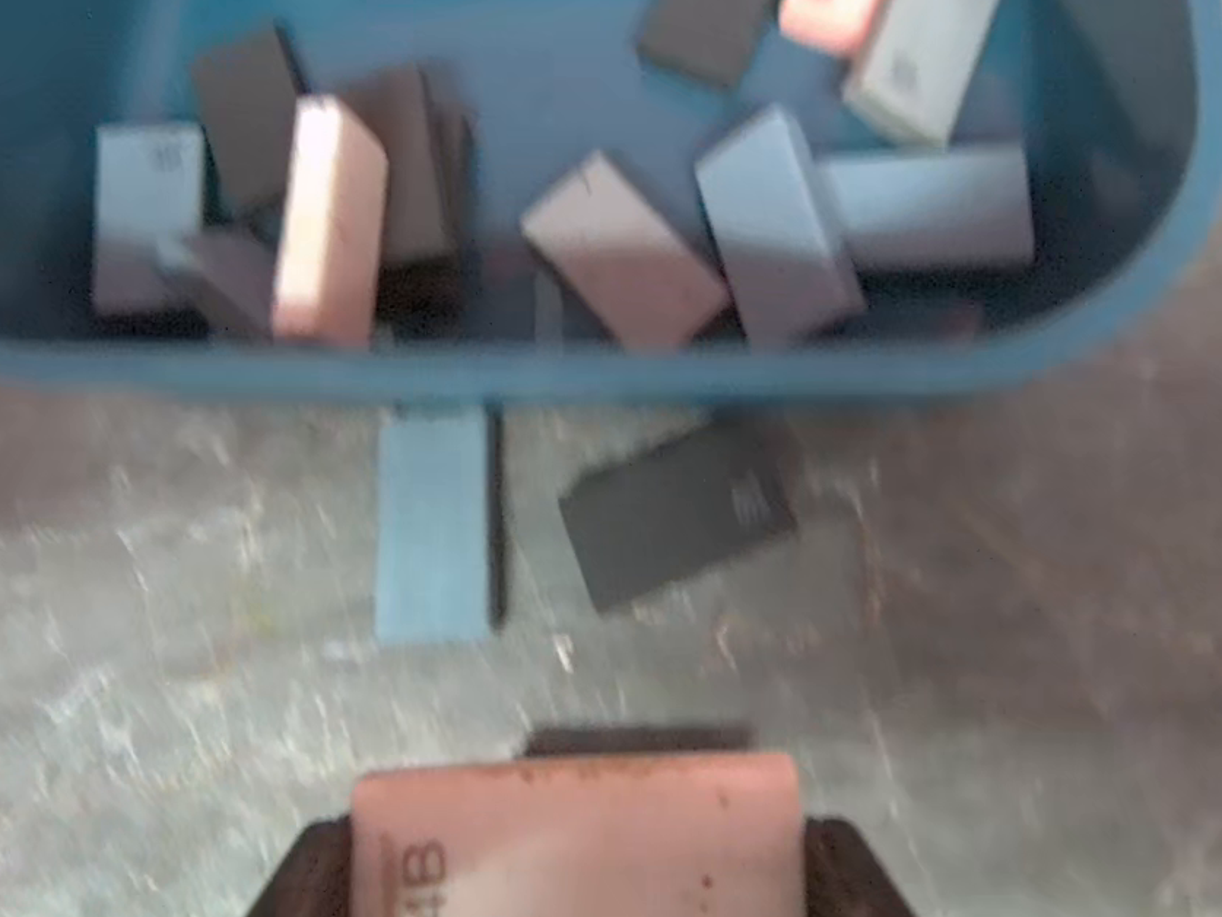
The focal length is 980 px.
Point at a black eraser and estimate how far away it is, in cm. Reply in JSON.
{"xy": [682, 507], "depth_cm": 20.2}
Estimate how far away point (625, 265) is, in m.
0.216
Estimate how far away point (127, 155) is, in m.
0.240
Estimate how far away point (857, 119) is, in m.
0.228
